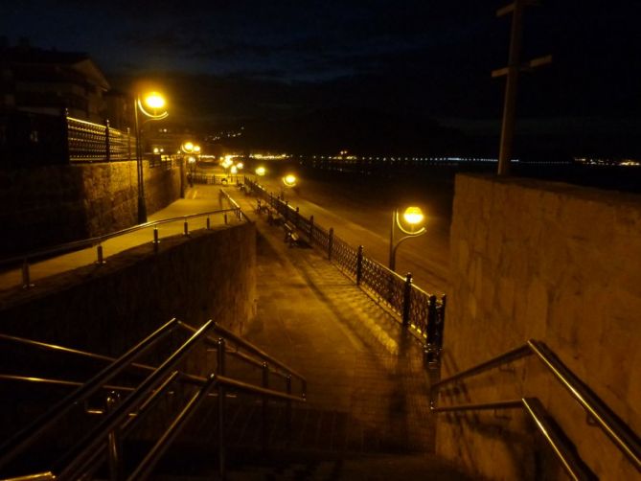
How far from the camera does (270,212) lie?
82.8 feet

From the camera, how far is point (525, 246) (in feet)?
10.9

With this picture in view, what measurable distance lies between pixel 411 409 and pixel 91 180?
765 centimetres

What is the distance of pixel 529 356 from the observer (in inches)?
123

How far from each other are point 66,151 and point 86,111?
25.7 m

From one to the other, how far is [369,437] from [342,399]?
125cm

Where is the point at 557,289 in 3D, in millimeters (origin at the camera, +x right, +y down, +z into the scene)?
(1465, 305, 2836)

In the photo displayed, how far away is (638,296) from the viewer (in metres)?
2.08

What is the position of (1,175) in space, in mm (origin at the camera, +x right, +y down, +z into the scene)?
(-4624, -937, 6641)

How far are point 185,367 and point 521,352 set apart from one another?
5.40 meters

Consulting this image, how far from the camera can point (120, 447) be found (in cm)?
176

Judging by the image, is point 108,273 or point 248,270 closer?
point 108,273

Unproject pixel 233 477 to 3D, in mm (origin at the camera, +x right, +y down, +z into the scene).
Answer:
(-596, 1621, 3133)

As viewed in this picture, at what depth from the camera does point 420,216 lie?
1126cm

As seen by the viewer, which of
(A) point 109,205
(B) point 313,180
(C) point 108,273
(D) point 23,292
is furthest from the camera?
(B) point 313,180

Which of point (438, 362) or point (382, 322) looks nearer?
point (438, 362)

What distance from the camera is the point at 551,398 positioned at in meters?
2.78

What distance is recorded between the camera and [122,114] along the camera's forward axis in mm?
40938

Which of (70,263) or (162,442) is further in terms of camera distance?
(70,263)

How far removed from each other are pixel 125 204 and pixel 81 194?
347 centimetres

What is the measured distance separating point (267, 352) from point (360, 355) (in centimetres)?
188

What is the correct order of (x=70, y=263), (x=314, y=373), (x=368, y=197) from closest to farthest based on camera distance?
(x=70, y=263), (x=314, y=373), (x=368, y=197)

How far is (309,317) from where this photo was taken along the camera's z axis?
1115cm
